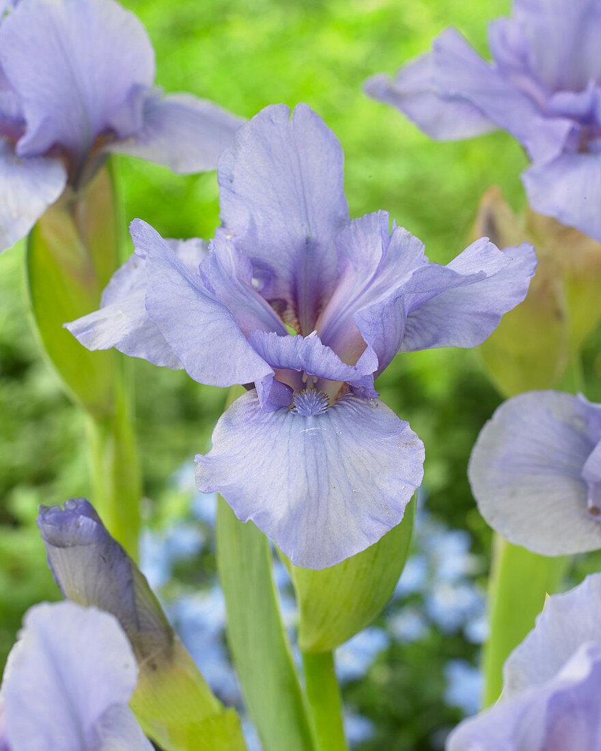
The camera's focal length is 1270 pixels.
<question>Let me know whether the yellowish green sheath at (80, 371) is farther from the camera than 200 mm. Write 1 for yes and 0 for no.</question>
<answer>1</answer>
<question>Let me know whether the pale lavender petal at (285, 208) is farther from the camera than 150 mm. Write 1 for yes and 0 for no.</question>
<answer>1</answer>
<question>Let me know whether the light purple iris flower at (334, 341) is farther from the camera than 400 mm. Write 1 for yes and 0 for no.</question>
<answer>0</answer>
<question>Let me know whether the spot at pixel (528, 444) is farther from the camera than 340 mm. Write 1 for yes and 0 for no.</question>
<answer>0</answer>
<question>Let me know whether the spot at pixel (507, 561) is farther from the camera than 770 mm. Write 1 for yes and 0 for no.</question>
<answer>0</answer>
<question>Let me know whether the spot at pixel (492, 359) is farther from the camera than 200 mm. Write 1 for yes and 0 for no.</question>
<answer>1</answer>
